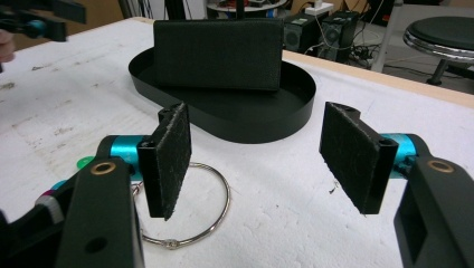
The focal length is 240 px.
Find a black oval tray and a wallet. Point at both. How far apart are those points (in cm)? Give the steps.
Black oval tray: pixel (255, 114), depth ≈ 30.5 cm
Wallet: pixel (219, 54), depth ≈ 33.4 cm
Difference in the image plane ≈ 9.8 cm
Depth difference = 33.4 - 30.5 = 2.9 cm
Total distance = √(difference in the image plane² + depth difference²) = √(9.8² + 2.9²) = 10.2 cm
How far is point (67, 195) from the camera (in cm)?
6.9
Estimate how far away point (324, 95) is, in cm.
33.2
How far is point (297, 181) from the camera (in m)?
0.223
